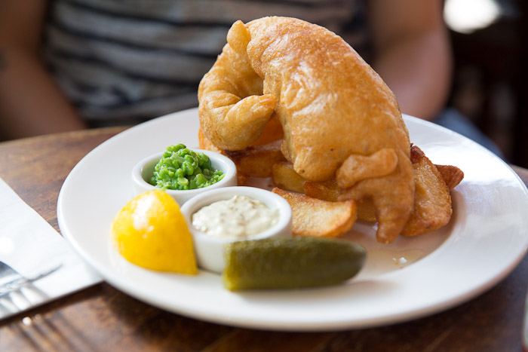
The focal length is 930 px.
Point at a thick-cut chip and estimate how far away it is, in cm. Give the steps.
Pixel: (428, 197)
Edges: (417, 147), (429, 231)
Apparent span = √((429 − 417)² + (231 − 147)²) = 85 px
Physical span ≈ 5.5 cm
Distance = focal length × physical span ÷ apparent span = 930 × 5.5 ÷ 85 = 60.2 cm
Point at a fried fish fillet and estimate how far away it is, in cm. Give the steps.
Pixel: (311, 111)
Edges: (225, 46), (413, 191)
Apparent span = √((413 − 225)² + (191 − 46)²) = 237 px
Physical span ≈ 15.2 cm
Distance = focal length × physical span ÷ apparent span = 930 × 15.2 ÷ 237 = 59.6 cm
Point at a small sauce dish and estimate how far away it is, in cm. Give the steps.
Pixel: (218, 243)
Edges: (193, 238), (287, 202)
Apparent span = √((287 − 193)² + (238 − 202)²) = 101 px
Physical span ≈ 6.1 cm
Distance = focal length × physical span ÷ apparent span = 930 × 6.1 ÷ 101 = 56.2 cm
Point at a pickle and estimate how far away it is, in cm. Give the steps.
Pixel: (290, 262)
Edges: (225, 267), (364, 258)
Apparent span = √((364 − 225)² + (267 − 258)²) = 139 px
Physical span ≈ 7.8 cm
Distance = focal length × physical span ÷ apparent span = 930 × 7.8 ÷ 139 = 52.2 cm
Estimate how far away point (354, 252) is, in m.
0.529
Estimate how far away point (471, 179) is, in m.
0.658
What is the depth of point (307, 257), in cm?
52.3
